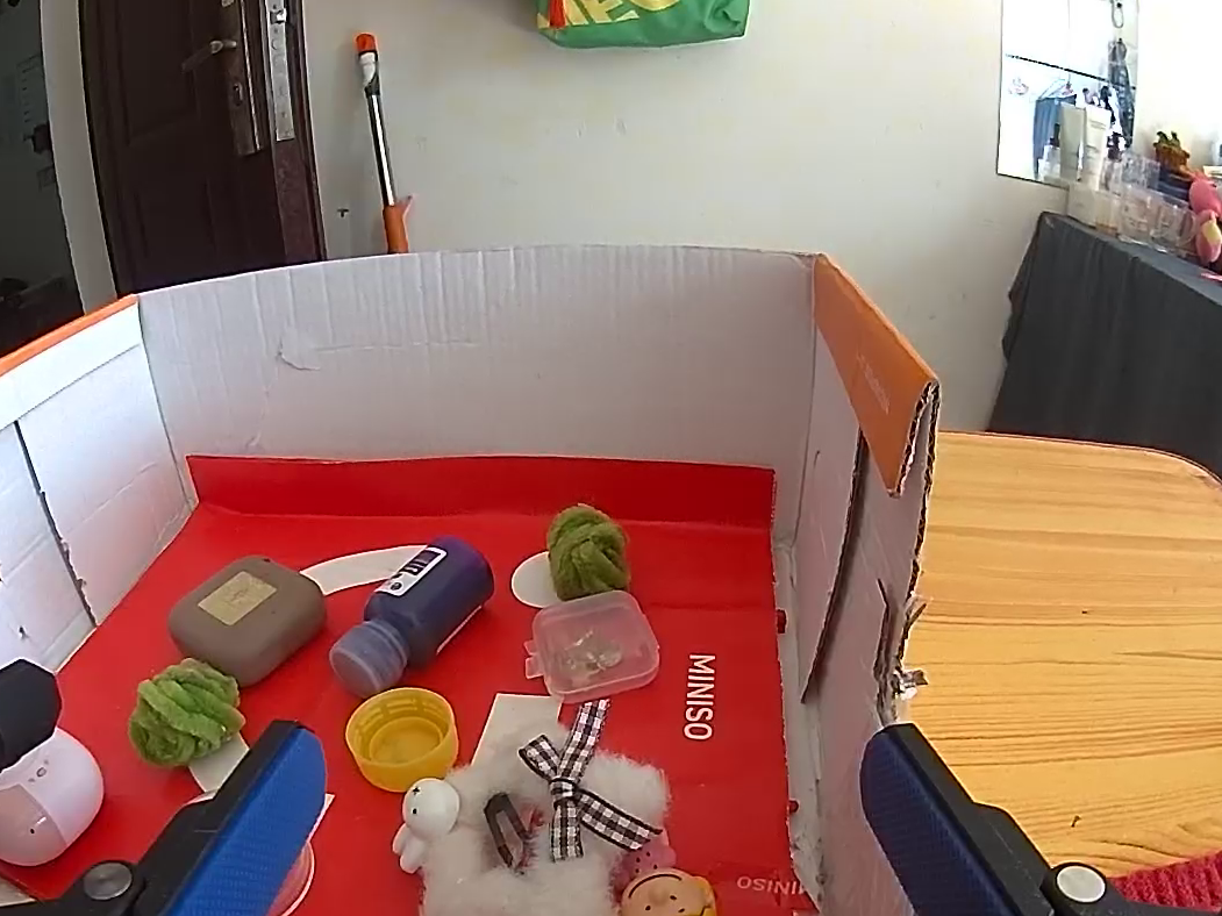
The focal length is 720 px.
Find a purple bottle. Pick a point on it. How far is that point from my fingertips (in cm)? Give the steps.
Where the fingertips would meet: pixel (594, 730), depth ≈ 12.9 cm
Purple bottle: pixel (416, 612), depth ≈ 20.9 cm
Ahead = object depth − fingertip depth = 20.9 − 12.9 = 8.0 cm
Right of the fingertips ≈ -5.2 cm
Down from the fingertips ≈ -1.3 cm
Distance = √(ahead² + right² + down²) = √(8.0² + (-5.2)² + (-1.3)²) = 9.6 cm
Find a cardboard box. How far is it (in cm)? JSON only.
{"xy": [681, 355], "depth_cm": 23.9}
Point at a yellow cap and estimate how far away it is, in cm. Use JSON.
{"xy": [404, 737], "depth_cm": 18.6}
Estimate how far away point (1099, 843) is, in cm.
14.7
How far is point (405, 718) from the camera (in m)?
0.190
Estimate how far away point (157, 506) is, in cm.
27.8
